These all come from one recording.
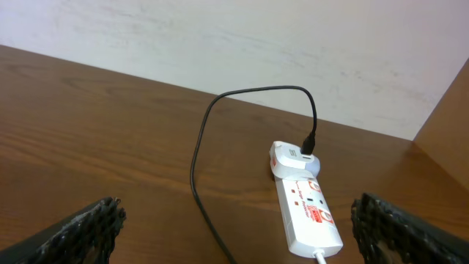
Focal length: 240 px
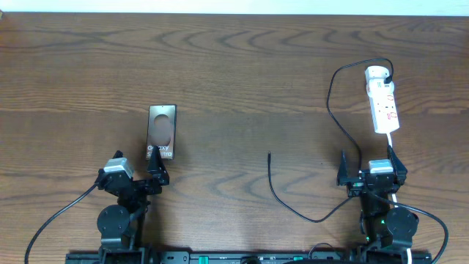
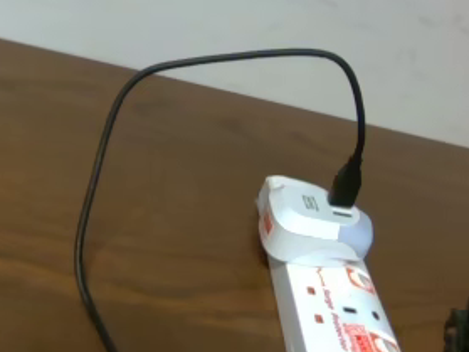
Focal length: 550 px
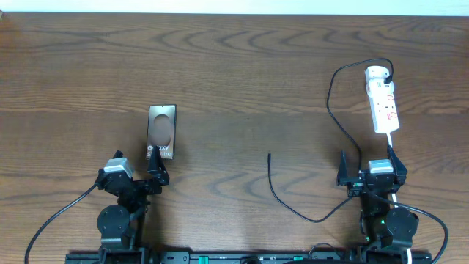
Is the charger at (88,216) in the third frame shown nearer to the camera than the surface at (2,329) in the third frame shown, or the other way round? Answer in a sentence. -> Comparing how far the surface at (2,329) in the third frame shown and the charger at (88,216) in the third frame shown are from the camera, the nearer is the surface at (2,329) in the third frame shown.
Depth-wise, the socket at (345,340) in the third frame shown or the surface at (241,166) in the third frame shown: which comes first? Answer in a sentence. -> Depth-wise, of the socket at (345,340) in the third frame shown and the surface at (241,166) in the third frame shown, the nearer is the socket at (345,340) in the third frame shown.
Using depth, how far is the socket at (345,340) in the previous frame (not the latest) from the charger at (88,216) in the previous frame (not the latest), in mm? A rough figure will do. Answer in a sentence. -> The straight-line distance between the socket at (345,340) in the previous frame (not the latest) and the charger at (88,216) in the previous frame (not the latest) is 182 millimeters.
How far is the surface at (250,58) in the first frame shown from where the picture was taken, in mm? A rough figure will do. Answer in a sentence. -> The picture puts the surface at (250,58) in the first frame shown at a depth of 574 millimeters.
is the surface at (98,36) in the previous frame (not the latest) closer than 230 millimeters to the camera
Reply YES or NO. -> NO.
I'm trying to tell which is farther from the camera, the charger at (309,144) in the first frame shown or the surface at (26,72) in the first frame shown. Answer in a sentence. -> Of the charger at (309,144) in the first frame shown and the surface at (26,72) in the first frame shown, the one farther from the camera is the surface at (26,72) in the first frame shown.
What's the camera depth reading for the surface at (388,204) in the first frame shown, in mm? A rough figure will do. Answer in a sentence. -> The depth at the surface at (388,204) in the first frame shown is 80 millimeters.
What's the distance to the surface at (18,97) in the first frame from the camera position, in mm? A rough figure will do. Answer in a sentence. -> The distance from the camera to the surface at (18,97) in the first frame is 413 millimeters.
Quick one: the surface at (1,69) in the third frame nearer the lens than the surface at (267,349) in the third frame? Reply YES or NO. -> NO.
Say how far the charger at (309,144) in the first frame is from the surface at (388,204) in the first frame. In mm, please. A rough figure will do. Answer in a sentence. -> The 3D distance between the charger at (309,144) in the first frame and the surface at (388,204) in the first frame comes to 282 millimeters.
